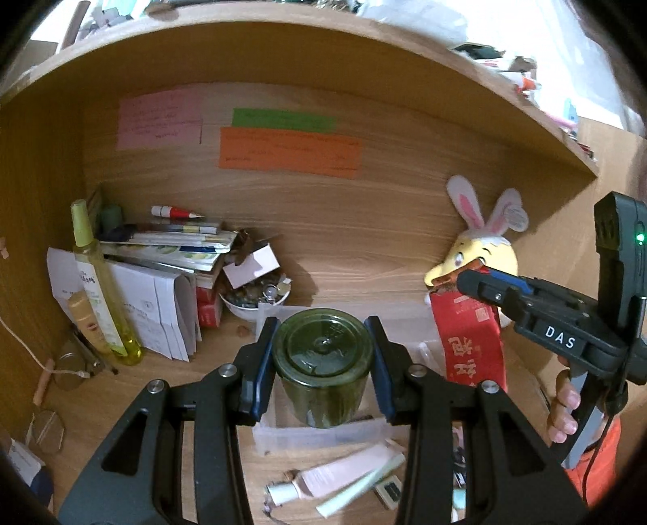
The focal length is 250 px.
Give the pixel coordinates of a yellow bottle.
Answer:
(101, 291)

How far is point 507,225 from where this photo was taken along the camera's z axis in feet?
1.17

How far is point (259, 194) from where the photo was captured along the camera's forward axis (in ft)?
1.15

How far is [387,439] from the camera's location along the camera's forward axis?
0.723 ft

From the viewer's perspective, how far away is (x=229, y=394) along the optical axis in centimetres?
6.9

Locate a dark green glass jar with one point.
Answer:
[322, 370]

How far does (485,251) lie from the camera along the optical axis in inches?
13.67

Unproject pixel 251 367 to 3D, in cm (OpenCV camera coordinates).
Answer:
(-2.6, 3.8, 8.1)

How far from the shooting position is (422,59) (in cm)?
13.1

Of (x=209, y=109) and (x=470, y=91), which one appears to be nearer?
(x=470, y=91)

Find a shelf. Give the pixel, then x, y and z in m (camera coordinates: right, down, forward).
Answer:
(364,53), at (0.032, -0.162, 0.141)

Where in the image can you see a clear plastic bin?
(320, 434)

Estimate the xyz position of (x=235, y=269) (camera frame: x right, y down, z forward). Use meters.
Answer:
(-0.118, 0.010, 0.318)

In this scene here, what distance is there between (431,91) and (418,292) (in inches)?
15.66

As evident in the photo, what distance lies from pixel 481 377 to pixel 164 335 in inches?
13.10

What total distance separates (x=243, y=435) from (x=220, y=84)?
0.44 meters

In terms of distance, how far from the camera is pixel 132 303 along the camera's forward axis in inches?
8.89

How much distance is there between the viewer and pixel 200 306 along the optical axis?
0.30 m

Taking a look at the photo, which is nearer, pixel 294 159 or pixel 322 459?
pixel 322 459

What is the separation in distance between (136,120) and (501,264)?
0.61 m

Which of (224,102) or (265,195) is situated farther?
(265,195)
